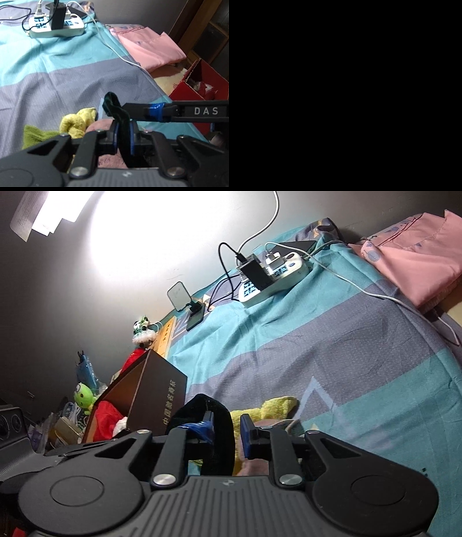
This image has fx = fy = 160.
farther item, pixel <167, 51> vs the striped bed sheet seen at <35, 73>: pixel <167, 51>
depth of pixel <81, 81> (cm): 36.4
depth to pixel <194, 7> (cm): 117.1
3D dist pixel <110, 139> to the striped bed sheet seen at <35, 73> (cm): 29.6
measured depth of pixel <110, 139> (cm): 9.9
